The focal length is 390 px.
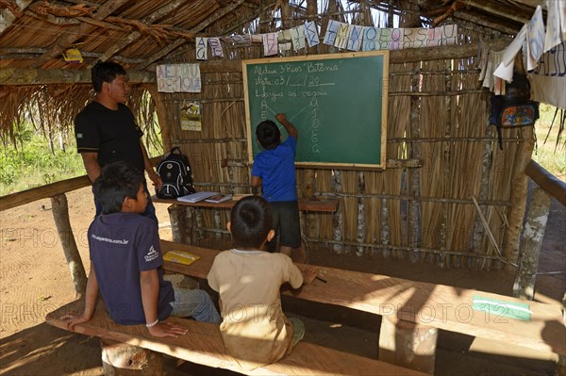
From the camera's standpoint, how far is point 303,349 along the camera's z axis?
2.18 meters

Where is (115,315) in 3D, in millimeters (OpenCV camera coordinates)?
(-987, 750, 2295)

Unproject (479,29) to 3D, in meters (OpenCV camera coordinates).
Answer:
(1.89, -1.52, 3.75)

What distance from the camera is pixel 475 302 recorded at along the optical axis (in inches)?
92.2

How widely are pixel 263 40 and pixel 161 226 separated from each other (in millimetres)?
3583

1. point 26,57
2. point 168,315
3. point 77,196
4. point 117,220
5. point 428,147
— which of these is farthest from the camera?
point 77,196

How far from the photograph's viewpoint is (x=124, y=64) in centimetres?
466

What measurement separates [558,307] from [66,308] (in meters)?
3.04

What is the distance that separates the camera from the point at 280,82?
4570mm

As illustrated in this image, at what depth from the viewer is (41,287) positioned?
445 cm

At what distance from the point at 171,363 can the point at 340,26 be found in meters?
3.60

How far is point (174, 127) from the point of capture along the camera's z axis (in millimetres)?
5379

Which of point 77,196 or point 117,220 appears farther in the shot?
point 77,196

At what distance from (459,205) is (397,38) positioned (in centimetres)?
195

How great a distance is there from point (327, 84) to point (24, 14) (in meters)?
2.83

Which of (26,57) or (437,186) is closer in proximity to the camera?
(26,57)

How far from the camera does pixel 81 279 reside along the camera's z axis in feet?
13.7

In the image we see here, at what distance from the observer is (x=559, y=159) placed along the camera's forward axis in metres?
9.04

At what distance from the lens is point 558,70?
2.24m

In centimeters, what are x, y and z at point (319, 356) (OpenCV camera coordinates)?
(20, 92, 212)

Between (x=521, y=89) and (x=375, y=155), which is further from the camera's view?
(x=375, y=155)

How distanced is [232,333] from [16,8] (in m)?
2.69

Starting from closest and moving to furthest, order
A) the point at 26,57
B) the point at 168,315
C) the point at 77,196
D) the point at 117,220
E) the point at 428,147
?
the point at 117,220 → the point at 168,315 → the point at 26,57 → the point at 428,147 → the point at 77,196
